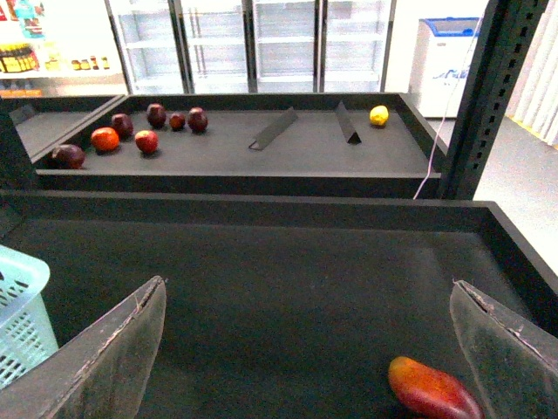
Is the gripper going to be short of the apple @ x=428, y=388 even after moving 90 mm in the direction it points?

Yes

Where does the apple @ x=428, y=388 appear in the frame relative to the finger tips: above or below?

Below

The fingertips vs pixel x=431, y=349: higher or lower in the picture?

Higher

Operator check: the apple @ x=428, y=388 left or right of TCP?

Right!

